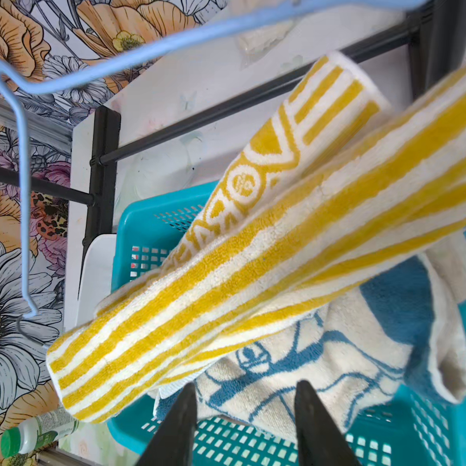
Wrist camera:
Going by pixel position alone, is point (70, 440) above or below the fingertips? Below
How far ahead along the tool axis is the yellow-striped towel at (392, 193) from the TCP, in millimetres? 69 millimetres
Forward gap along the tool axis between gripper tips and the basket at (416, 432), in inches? 2.7 inches
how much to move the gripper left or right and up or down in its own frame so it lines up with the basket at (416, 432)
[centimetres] Right by 14.3 centimetres; down by 14.3 centimetres
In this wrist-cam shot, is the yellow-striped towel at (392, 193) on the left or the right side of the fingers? Right
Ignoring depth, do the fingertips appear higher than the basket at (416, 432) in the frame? Yes
